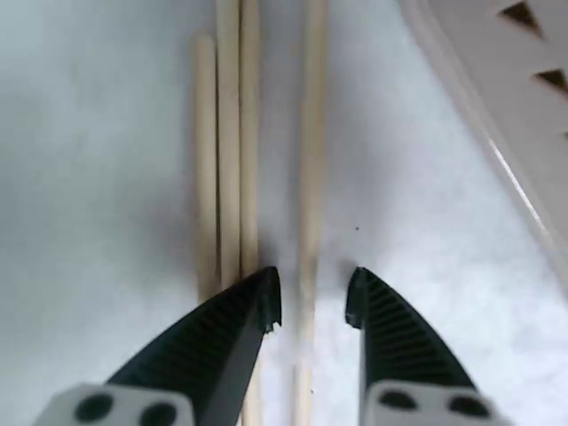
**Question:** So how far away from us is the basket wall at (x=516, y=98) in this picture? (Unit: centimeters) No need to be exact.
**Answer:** Approx. 10 centimeters.

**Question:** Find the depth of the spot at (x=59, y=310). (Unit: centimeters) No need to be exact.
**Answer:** Approx. 12 centimeters.

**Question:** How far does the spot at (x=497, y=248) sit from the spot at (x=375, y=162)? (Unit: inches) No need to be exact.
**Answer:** Approx. 2 inches.

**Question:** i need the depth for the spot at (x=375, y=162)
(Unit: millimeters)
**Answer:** Approx. 116 millimeters.

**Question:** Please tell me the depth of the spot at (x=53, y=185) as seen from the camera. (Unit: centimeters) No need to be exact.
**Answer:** Approx. 11 centimeters.

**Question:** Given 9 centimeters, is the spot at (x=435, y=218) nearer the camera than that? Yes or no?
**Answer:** No.

